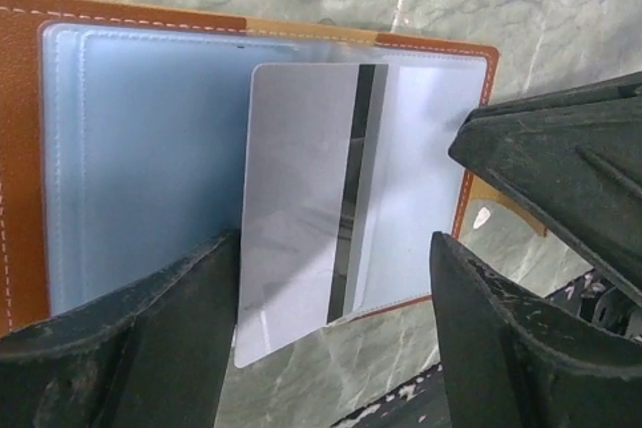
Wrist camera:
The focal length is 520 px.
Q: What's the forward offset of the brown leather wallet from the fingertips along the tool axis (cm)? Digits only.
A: 1.2
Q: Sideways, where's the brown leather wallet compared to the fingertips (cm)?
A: left 7.4
